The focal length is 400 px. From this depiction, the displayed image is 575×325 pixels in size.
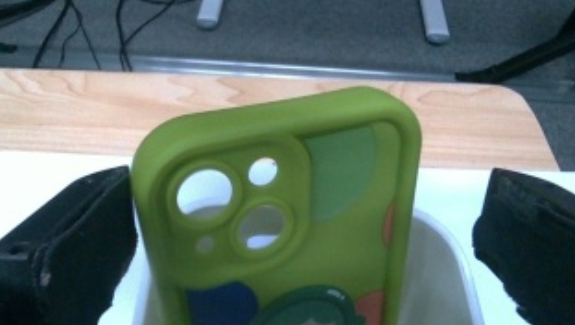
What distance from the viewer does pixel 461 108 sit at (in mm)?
321

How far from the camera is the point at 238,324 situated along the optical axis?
10.3cm

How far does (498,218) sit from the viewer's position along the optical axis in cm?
8.8

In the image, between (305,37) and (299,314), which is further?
(305,37)

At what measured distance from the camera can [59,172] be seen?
244 mm

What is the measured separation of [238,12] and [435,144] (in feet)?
4.07

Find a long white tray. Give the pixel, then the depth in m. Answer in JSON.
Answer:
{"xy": [465, 296], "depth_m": 0.127}

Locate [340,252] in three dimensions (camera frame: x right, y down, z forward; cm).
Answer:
(1.5, 2.5, 11.3)

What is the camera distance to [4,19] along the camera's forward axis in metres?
1.27

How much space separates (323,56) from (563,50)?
65.3cm

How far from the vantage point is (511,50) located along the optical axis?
1363 mm

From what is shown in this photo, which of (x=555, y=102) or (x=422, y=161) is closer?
(x=422, y=161)

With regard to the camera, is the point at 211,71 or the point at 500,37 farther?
the point at 500,37

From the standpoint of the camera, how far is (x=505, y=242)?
3.39 inches

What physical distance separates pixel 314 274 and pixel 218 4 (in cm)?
137.3

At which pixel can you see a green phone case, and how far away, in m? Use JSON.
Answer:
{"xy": [290, 250], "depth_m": 0.108}

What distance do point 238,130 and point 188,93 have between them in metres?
0.25

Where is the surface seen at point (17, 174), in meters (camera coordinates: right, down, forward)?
(-0.171, 0.008, 0.242)

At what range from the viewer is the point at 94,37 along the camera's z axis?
50.35 inches
